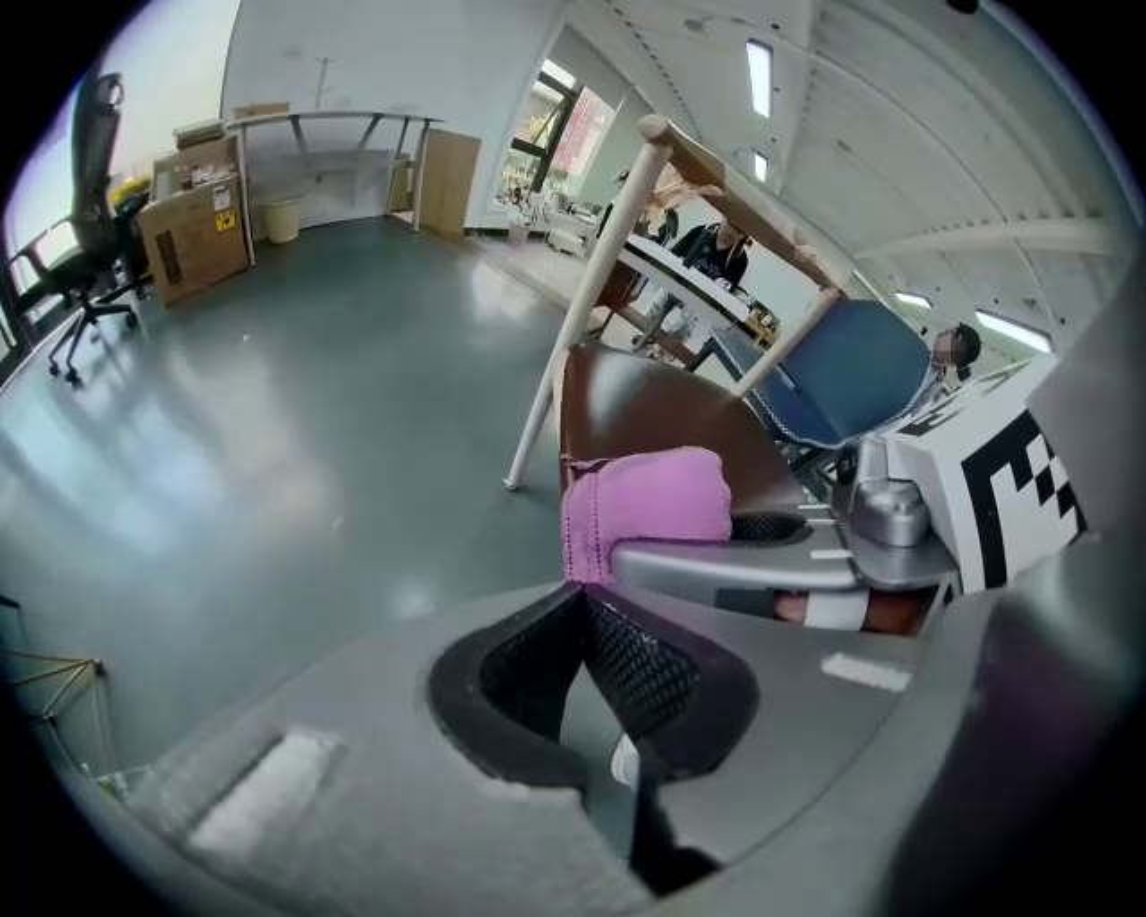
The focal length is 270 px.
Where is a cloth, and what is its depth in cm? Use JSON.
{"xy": [674, 495], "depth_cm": 12.9}
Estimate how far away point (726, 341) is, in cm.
63.2
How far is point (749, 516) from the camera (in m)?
0.127
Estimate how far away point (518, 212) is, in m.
2.406
